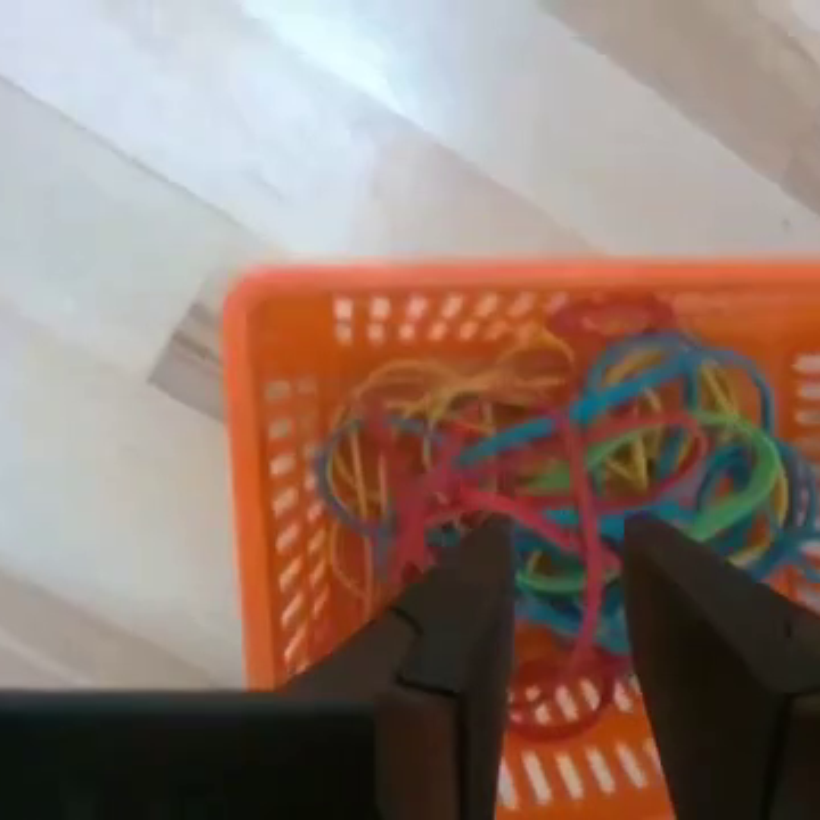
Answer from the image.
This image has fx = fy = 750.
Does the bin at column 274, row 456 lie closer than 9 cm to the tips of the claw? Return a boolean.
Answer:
true
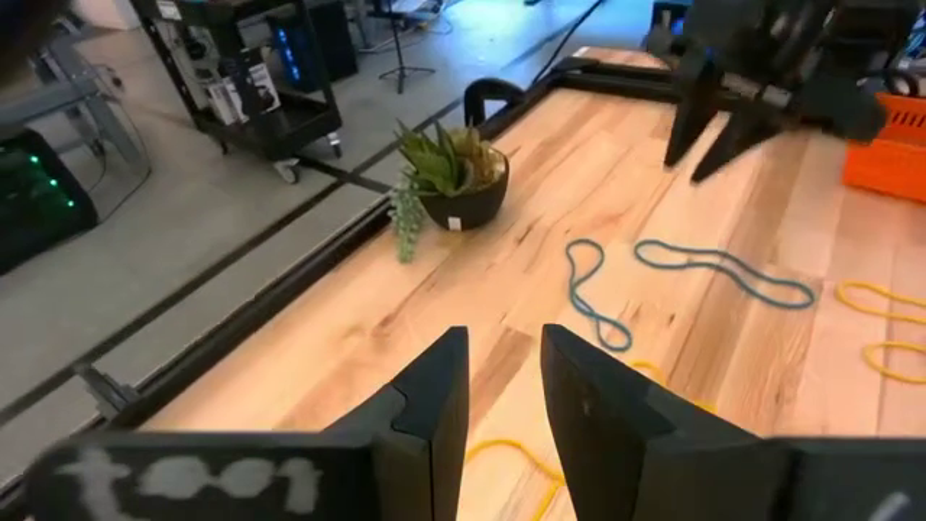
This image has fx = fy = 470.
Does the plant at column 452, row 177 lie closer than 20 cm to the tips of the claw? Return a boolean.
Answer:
false
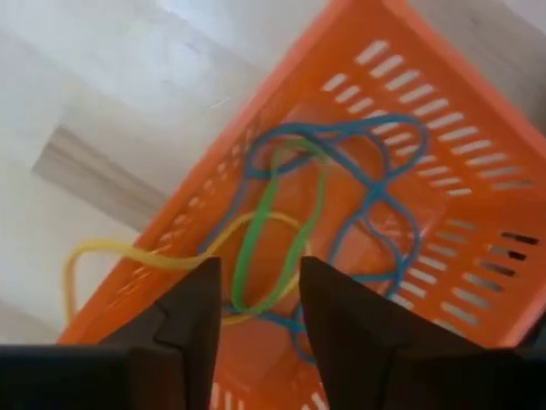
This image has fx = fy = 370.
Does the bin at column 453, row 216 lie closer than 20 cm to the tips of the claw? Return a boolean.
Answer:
true
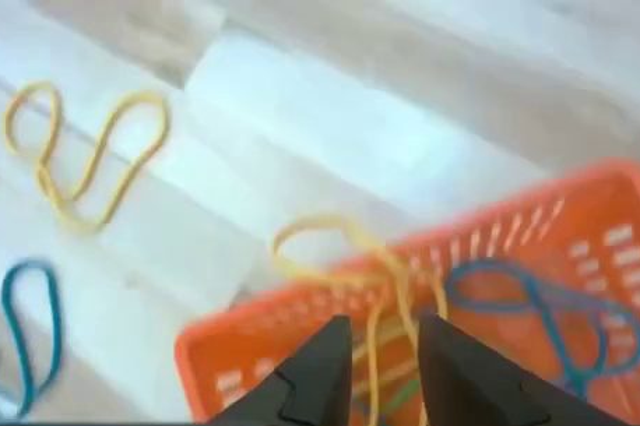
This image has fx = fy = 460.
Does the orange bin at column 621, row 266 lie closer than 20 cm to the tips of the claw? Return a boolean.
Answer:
true
